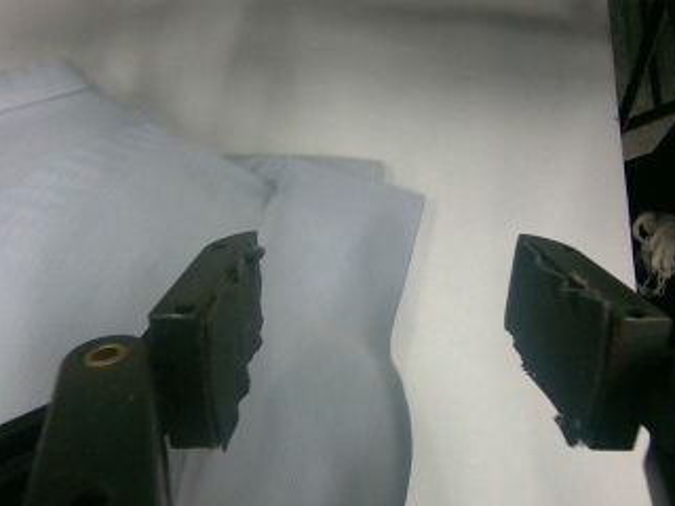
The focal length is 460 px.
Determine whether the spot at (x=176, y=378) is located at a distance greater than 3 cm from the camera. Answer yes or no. yes
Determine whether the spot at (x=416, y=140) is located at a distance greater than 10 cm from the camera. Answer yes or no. yes
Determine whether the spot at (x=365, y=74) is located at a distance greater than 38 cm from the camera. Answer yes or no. no
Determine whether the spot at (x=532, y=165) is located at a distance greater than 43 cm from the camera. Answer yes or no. no
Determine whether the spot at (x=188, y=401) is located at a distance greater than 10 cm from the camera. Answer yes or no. no
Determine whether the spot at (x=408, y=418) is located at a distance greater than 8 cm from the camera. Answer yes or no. yes
